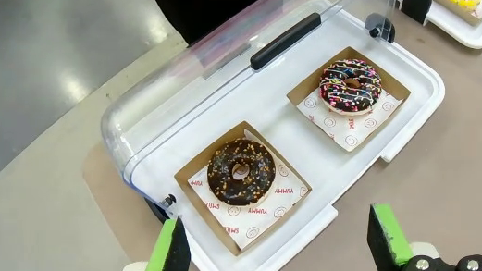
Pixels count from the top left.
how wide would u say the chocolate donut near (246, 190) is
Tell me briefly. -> Somewhere near 8.9 cm.
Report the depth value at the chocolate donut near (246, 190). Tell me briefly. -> Somewhere near 42.5 cm.
